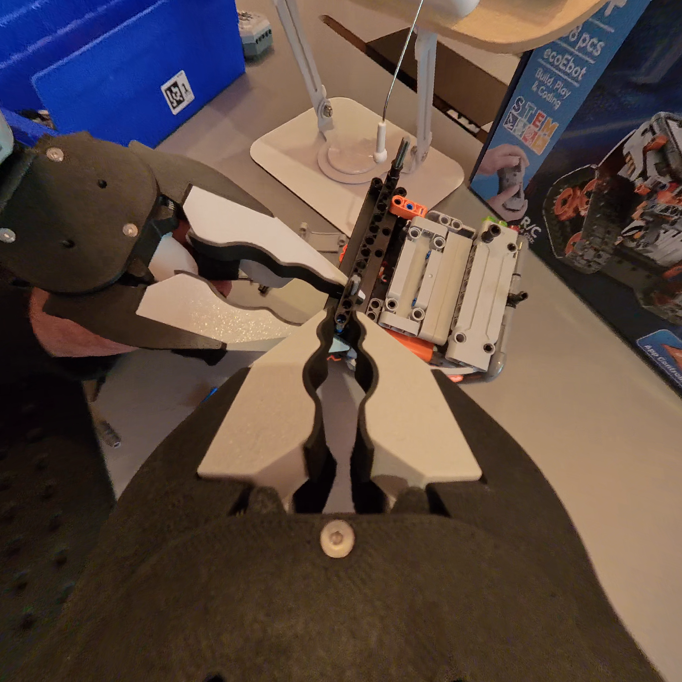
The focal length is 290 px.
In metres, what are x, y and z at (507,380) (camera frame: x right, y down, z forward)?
(0.139, 0.033, 0.239)

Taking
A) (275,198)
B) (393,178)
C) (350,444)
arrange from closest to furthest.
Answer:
(393,178) → (350,444) → (275,198)

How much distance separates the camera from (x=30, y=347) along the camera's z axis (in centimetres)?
17.5

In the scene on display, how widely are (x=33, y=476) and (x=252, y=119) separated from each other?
44.1 centimetres

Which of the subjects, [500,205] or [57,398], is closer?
[57,398]

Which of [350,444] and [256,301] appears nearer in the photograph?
[350,444]

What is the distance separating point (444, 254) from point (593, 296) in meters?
0.182

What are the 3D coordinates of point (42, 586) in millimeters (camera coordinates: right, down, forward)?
(-183, 150, 175)

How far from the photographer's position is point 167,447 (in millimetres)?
69

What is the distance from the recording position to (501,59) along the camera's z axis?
426 millimetres

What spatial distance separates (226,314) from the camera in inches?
5.38

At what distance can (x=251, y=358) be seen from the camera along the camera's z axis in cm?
25.3

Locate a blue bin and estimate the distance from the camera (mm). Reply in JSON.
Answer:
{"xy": [111, 73], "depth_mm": 285}

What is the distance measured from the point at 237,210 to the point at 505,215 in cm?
27.9

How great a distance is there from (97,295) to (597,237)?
0.337 metres

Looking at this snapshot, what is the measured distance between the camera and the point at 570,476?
0.690 ft

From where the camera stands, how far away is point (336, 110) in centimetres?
37.9

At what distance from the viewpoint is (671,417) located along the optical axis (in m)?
0.224

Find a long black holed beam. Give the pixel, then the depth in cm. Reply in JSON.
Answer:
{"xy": [372, 236], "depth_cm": 16.7}
